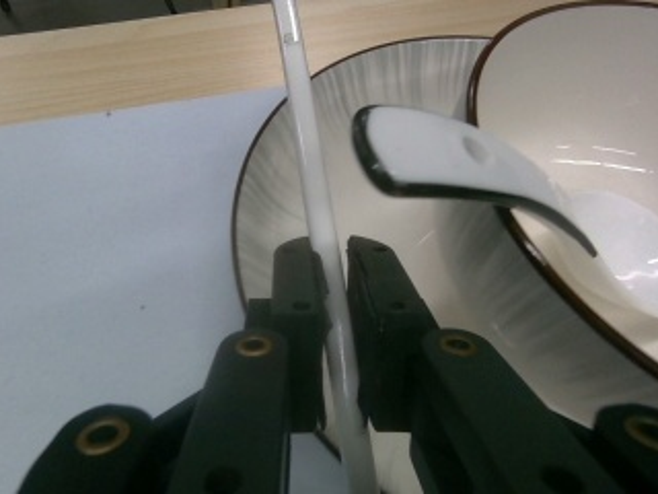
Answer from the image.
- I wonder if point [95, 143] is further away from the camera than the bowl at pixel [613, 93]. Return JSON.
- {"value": true}
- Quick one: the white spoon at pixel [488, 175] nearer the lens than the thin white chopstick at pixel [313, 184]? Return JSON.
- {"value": true}
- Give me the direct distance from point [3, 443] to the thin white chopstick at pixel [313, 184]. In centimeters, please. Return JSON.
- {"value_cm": 11.2}
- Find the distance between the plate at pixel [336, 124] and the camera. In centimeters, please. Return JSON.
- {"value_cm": 17.2}
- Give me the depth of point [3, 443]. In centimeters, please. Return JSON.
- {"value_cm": 11.5}
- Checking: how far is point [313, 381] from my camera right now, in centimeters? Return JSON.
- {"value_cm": 7.8}
